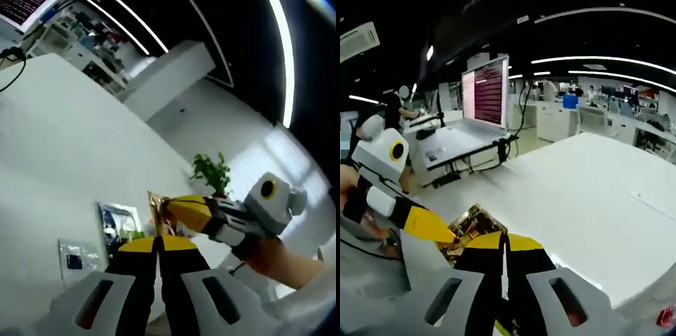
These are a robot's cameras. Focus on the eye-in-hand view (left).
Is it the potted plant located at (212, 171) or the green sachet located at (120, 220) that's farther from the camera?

the potted plant

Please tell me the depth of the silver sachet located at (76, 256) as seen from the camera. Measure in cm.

15.6cm

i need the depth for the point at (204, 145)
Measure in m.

2.967m

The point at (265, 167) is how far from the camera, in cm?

221.7cm

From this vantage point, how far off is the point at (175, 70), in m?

2.515m

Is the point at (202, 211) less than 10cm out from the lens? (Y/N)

N

